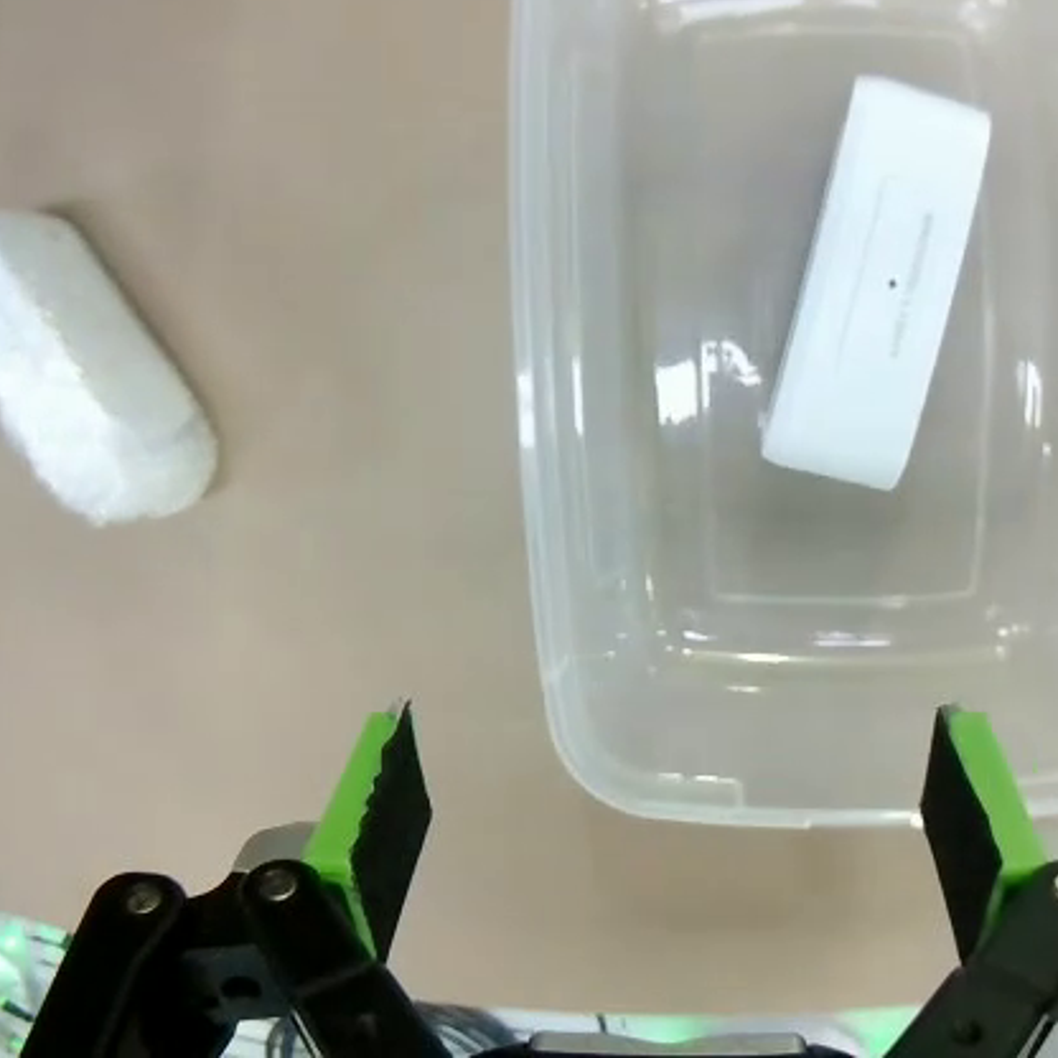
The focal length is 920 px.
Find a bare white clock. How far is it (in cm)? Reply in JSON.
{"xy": [881, 283], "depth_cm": 28.5}
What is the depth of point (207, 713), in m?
0.433
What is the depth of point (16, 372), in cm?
33.4
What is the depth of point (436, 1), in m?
0.360
